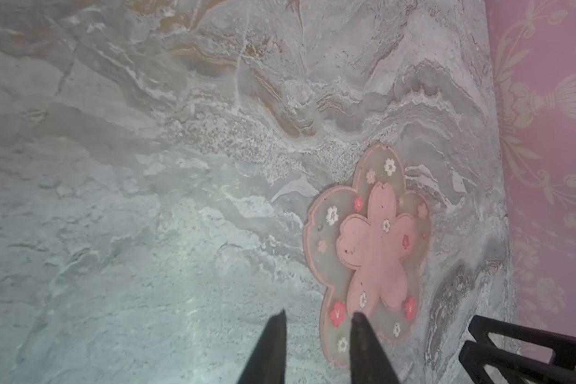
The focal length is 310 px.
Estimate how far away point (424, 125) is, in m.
0.31
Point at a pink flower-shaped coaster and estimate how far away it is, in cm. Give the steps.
Location: (367, 232)
Edges: (355, 172), (387, 339)
Apparent span = sqrt((387 - 355)^2 + (339 - 172)^2) = 170 px
Physical span: about 13.3 cm
Distance = focal length * physical span / apparent span = 310 * 13.3 / 170 = 24.3 cm
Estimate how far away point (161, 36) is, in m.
0.15
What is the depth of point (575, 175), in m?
0.44
